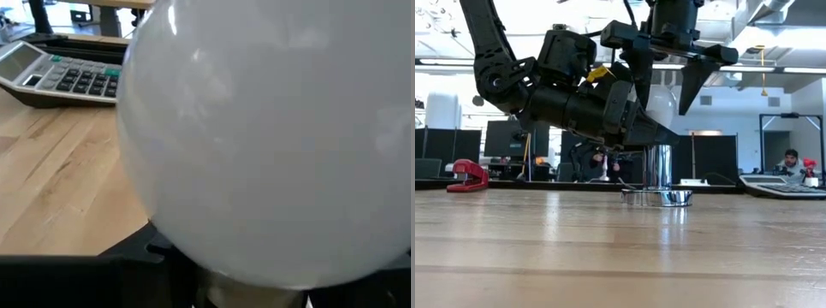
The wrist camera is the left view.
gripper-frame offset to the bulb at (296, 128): right by 0.003 meters / up by 0.044 meters / back by 0.052 meters
